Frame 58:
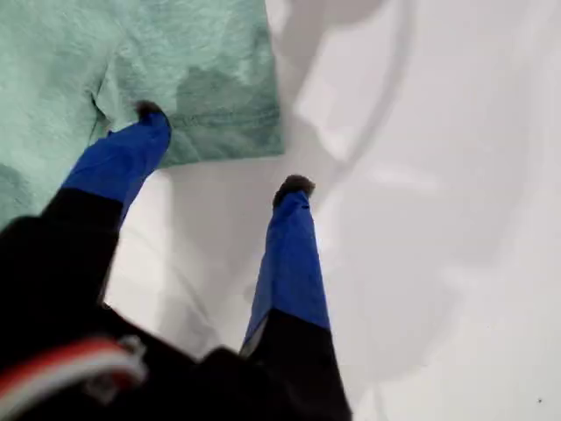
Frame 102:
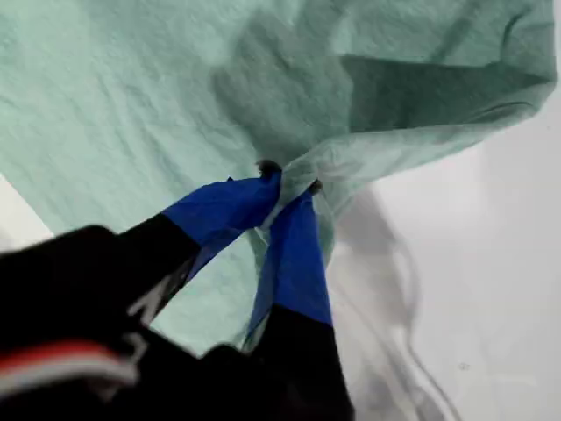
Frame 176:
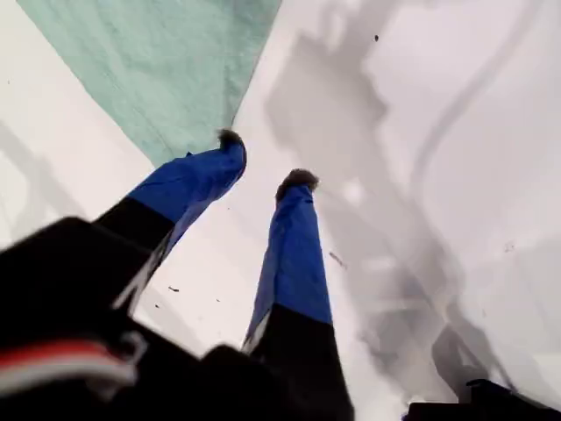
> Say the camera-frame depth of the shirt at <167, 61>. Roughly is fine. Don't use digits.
twelve inches
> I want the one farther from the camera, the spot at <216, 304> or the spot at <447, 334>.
the spot at <216, 304>
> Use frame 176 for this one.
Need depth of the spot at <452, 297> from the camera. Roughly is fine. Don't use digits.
ten inches
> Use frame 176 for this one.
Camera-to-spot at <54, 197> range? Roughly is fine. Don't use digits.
sixteen inches
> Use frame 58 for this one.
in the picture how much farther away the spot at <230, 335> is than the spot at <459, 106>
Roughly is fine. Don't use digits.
three inches
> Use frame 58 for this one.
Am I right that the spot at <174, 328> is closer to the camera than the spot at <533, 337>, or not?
no
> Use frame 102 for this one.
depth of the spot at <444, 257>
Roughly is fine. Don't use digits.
ten inches
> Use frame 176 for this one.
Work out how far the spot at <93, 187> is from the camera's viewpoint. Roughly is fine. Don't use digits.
fifteen inches
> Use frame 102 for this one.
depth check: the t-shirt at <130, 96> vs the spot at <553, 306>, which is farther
the t-shirt at <130, 96>
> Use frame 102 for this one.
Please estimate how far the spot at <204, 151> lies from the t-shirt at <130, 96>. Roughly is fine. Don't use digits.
two inches
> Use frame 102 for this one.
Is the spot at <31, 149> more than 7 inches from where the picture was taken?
yes
